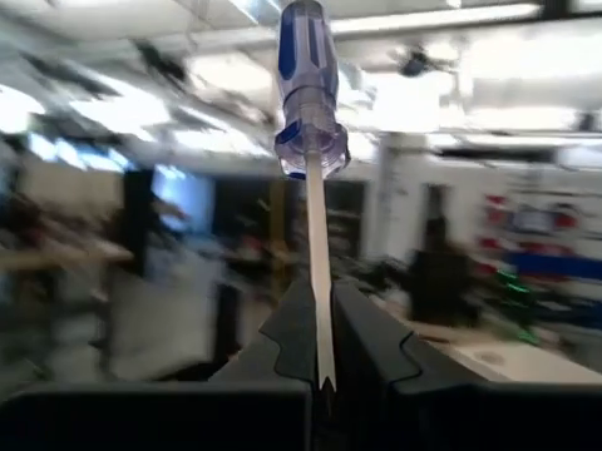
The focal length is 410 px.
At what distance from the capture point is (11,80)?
3682 mm

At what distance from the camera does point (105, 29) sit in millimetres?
3614

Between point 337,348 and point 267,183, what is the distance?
2.532 meters

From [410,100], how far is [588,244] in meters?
2.284

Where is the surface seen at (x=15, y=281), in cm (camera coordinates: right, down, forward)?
(-166.7, 32.7, 229.1)

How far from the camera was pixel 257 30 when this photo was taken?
3.530m

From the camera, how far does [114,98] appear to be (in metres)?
3.852

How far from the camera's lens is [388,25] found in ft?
10.532

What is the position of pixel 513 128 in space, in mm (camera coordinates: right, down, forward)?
(2253, -1032, 4447)

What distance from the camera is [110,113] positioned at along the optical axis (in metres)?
3.834

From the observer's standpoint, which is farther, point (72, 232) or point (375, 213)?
point (375, 213)

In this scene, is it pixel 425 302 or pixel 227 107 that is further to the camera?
pixel 227 107

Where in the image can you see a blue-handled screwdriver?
(304, 75)

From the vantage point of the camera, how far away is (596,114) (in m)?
4.109

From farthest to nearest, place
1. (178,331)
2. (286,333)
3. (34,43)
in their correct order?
(34,43), (178,331), (286,333)

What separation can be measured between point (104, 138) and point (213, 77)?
120.8 centimetres

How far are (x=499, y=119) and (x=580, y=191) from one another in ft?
3.578

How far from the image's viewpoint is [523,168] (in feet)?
14.554
